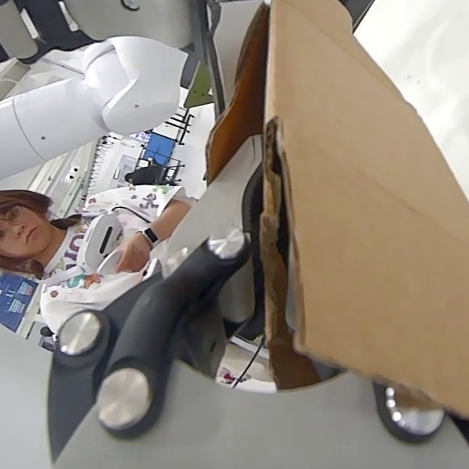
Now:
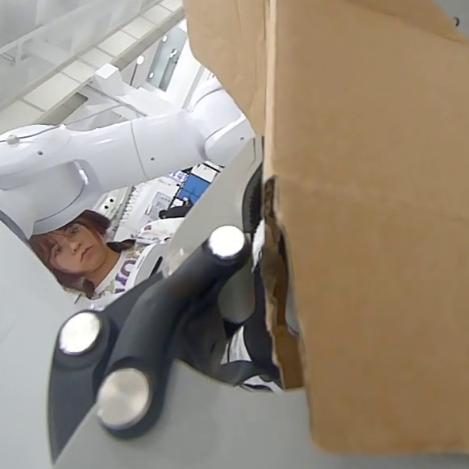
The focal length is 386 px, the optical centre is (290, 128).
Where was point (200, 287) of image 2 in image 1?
on the gripper
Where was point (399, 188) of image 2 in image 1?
moved
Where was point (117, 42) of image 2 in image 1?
hidden
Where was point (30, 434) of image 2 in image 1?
out of view
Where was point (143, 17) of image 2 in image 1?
out of view
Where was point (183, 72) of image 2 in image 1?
hidden
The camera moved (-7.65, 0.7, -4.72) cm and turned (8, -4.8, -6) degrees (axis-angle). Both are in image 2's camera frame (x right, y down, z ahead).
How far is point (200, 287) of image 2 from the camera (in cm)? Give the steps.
In image 1: it moves with the camera, so can't triangulate
Estimated depth ~ 7.5 cm
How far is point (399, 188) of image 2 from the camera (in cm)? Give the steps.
In image 1: it moved, so can't triangulate
Estimated depth ~ 6.6 cm
